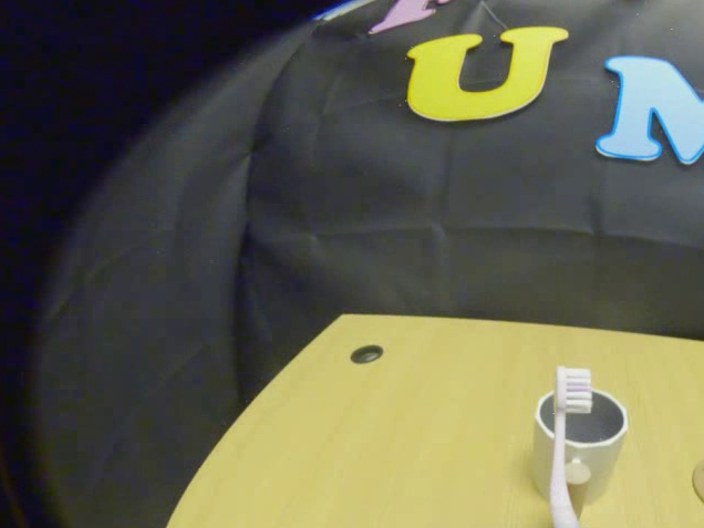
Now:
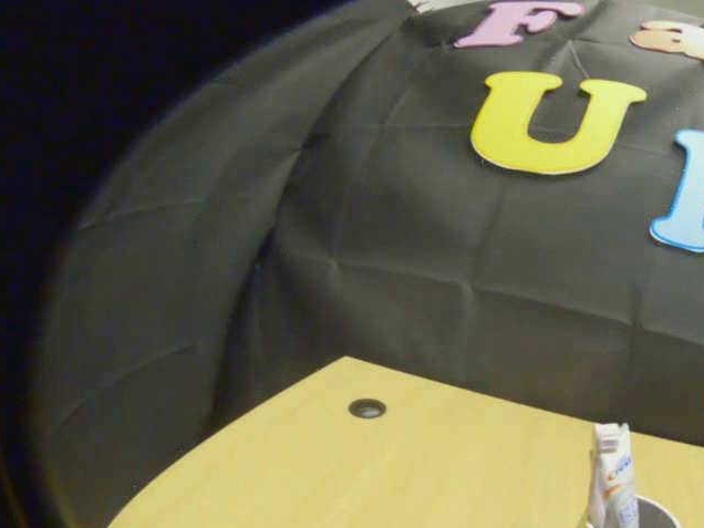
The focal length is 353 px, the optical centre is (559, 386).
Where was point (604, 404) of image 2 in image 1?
[585, 308]
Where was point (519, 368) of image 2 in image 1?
[500, 293]
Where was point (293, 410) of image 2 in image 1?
[303, 372]
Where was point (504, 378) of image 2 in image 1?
[489, 305]
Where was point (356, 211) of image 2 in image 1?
[321, 189]
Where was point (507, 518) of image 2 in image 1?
[482, 428]
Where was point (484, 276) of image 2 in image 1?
[448, 216]
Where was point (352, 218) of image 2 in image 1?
[319, 195]
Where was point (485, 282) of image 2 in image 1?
[450, 222]
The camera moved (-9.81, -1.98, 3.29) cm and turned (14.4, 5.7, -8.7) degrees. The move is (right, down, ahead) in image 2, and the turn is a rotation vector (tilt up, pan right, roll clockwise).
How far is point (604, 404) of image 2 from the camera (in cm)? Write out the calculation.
In image 1: (585, 308)
Lens distortion: too large to triangulate
Depth ≈ 74.9 cm
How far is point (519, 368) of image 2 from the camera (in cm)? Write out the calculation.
In image 1: (500, 293)
Lens distortion: too large to triangulate
Depth ≈ 72.8 cm
